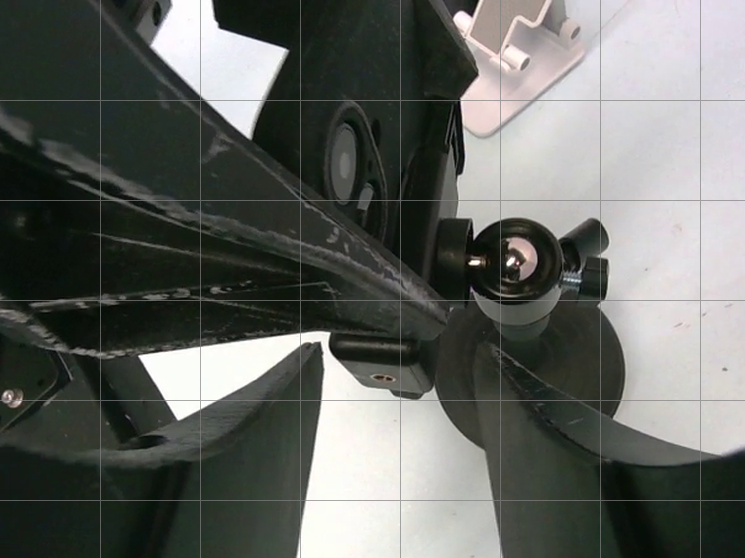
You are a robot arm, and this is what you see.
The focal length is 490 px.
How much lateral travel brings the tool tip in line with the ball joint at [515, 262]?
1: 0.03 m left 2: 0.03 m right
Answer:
2: 0.03 m right
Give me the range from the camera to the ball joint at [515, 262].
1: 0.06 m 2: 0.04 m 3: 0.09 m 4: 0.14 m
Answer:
4: 0.14 m
